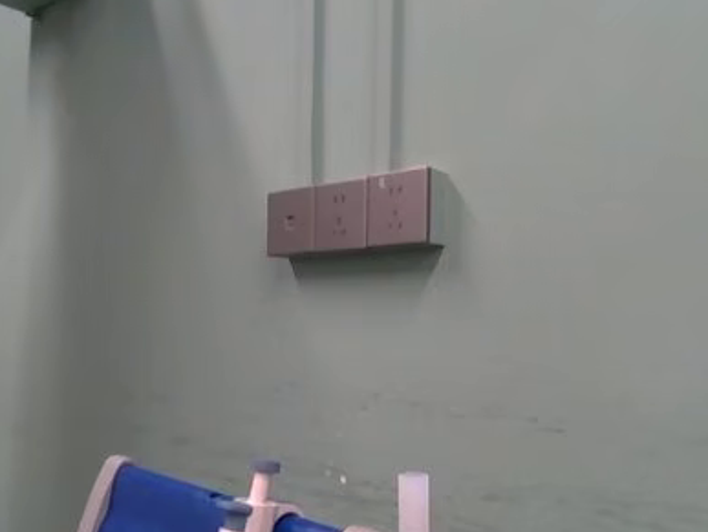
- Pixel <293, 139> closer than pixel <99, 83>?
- yes
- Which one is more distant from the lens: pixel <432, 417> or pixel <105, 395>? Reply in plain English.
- Pixel <105, 395> is the farther one.
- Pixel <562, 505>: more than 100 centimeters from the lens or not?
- no
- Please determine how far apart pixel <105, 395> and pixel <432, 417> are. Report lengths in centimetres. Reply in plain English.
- Around 69.7 centimeters.
